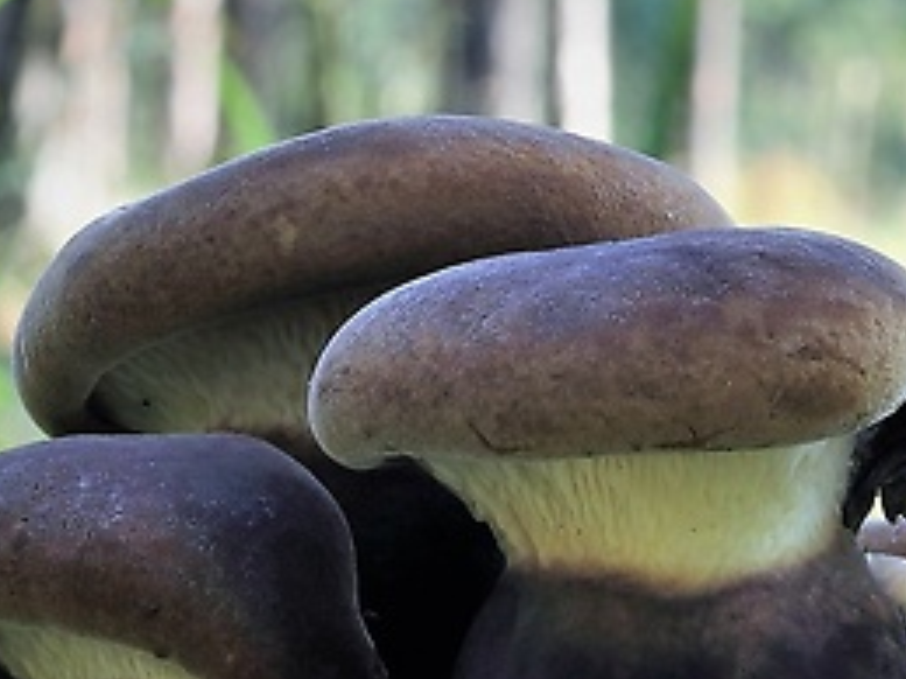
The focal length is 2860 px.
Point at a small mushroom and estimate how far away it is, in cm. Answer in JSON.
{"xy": [295, 278], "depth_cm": 26.1}
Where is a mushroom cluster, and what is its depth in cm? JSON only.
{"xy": [592, 579], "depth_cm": 25.8}
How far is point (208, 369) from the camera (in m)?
0.283
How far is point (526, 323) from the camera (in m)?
0.231
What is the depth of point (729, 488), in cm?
25.2
